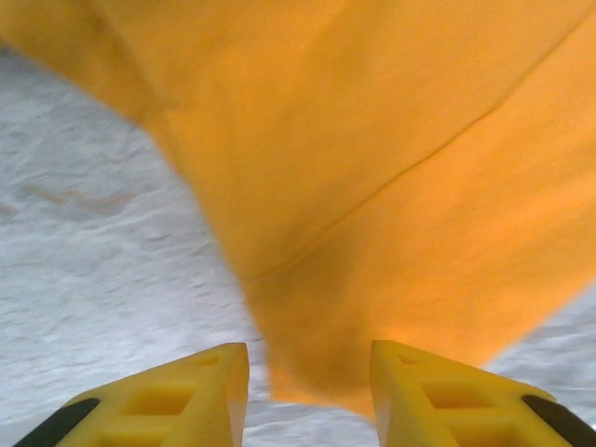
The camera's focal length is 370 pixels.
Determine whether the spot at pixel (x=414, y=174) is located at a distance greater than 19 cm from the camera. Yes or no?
no

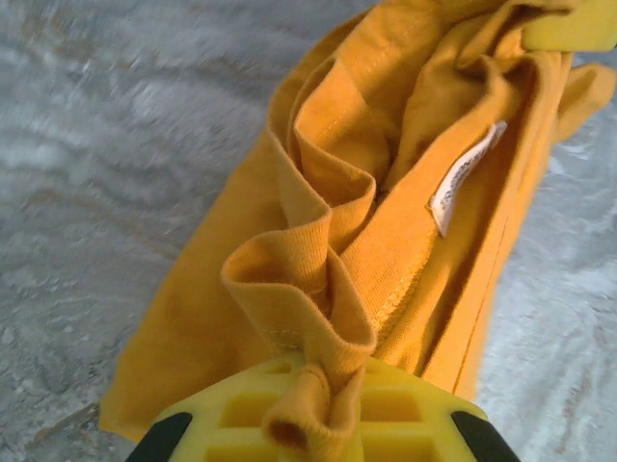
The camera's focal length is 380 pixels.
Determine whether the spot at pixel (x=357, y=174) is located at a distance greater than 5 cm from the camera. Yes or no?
yes

